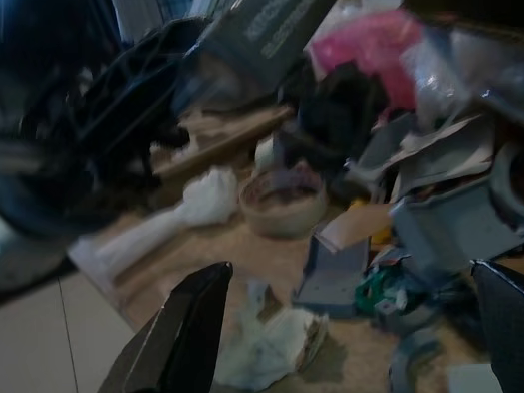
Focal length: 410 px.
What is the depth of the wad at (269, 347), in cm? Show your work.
Actual size ≈ 5.4 cm
Edges: (251, 389), (288, 306)
Size in the image = sqrt((288 - 251)^2 + (389 - 306)^2) = 91 px
Distance from the camera = focal length * actual size / size in the image = 410 * 5.4 / 91 = 24.3 cm
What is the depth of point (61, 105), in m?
0.156
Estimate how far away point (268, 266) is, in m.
0.307
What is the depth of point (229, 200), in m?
0.382
